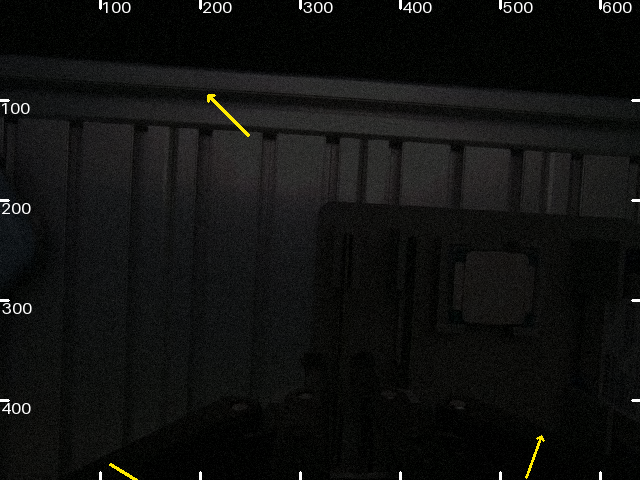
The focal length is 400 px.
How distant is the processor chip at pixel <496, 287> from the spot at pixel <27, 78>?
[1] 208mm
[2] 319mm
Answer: 2
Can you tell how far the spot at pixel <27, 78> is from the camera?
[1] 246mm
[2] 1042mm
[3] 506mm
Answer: 1
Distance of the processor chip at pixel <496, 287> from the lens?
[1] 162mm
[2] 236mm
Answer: 2
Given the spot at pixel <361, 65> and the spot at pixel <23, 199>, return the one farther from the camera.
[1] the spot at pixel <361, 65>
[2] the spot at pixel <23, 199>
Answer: 1
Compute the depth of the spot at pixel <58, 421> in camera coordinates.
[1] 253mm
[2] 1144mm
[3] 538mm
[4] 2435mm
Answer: 1
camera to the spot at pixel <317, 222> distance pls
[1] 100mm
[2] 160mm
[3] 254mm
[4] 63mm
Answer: 3
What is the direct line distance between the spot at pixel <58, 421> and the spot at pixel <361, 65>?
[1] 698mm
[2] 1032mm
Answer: 2
